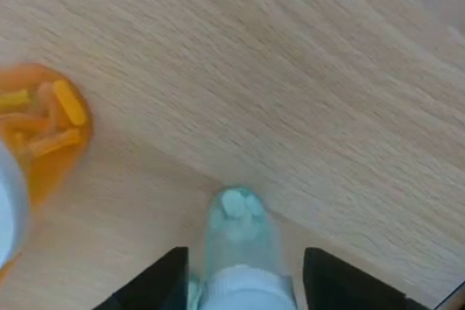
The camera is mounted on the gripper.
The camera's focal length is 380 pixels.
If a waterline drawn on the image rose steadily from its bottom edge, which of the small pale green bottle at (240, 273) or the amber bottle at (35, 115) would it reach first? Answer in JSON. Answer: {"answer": "the small pale green bottle"}
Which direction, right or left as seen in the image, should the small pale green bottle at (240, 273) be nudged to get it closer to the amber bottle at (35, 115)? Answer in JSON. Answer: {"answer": "left"}
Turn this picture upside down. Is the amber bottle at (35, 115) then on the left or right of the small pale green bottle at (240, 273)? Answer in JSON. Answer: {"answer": "right"}
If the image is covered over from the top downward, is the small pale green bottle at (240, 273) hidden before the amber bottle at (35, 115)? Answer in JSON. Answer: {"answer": "no"}
